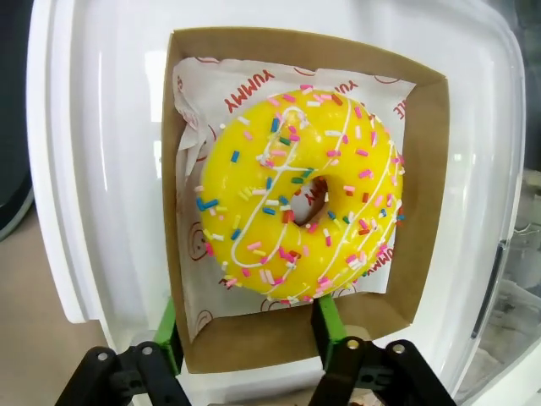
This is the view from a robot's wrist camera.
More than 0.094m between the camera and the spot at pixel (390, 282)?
yes
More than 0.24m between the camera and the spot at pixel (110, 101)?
no
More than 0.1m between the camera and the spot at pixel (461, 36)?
yes
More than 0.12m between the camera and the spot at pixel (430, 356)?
yes
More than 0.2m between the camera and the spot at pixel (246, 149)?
no
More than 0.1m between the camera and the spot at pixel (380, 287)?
yes
